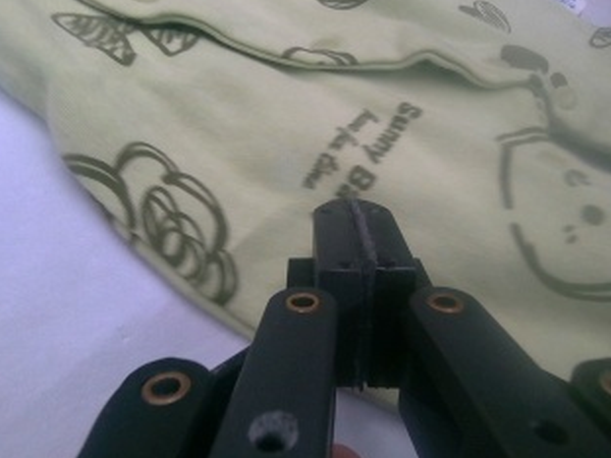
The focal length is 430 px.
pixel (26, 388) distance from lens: 9 cm.
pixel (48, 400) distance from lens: 9 cm.
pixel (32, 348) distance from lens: 10 cm.
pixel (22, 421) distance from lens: 9 cm.
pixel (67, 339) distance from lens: 10 cm.
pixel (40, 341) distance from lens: 10 cm.
